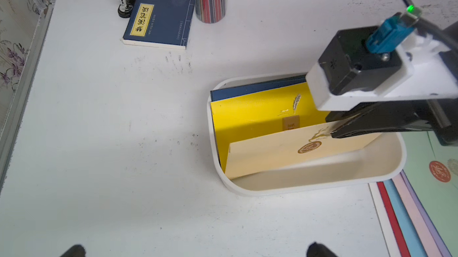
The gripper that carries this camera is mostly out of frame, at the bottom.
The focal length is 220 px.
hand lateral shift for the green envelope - Right 35.5 cm.
